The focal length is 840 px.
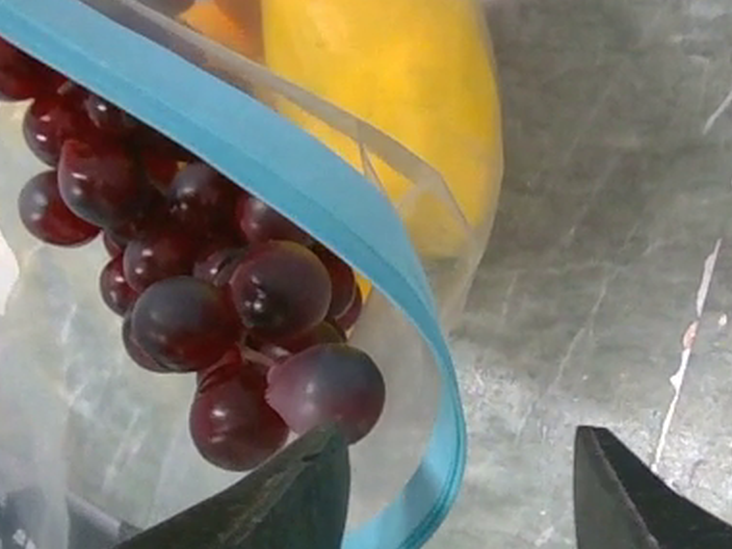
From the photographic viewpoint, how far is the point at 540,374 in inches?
11.45

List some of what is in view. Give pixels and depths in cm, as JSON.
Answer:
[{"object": "grapes", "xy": [210, 305], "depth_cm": 18.0}]

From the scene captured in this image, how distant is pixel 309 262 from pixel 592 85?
142 mm

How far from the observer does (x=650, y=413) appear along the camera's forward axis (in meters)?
0.267

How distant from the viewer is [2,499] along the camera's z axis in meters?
0.510

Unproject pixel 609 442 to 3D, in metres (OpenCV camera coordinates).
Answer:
(0.038, 0.026, 0.126)

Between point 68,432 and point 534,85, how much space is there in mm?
319

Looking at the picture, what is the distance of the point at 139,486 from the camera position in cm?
43.6

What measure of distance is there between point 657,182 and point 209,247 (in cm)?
14.1

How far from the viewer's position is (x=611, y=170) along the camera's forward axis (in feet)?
0.884

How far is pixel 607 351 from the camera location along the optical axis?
0.901 feet

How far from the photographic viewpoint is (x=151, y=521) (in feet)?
1.425

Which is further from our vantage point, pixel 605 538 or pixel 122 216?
pixel 122 216

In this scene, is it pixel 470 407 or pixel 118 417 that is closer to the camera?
pixel 470 407

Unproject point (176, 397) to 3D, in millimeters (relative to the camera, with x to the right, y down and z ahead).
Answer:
(-88, 59, 413)

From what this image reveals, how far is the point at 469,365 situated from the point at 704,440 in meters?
0.091

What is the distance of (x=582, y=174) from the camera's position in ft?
0.904

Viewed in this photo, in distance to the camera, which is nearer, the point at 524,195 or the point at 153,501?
the point at 524,195
